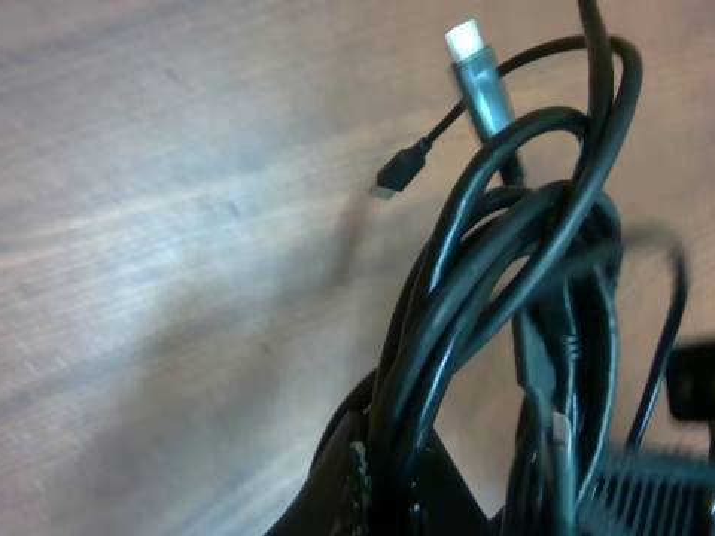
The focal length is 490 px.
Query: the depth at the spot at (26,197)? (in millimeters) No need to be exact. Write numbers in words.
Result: Two hundred fifty-eight millimetres.
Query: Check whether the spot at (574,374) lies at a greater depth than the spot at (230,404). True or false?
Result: False.
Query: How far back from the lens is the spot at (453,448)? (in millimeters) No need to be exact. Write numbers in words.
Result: Three hundred twenty-three millimetres.
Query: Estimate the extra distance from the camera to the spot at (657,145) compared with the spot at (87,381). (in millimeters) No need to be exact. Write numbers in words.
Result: One hundred twenty-eight millimetres.
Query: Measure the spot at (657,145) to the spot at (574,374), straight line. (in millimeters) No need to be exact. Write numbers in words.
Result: Three hundred sixty-eight millimetres.
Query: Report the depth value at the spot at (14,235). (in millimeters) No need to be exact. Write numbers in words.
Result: Two hundred fifty-six millimetres.
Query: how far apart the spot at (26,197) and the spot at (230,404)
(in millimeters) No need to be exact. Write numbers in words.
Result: One hundred fifty millimetres.
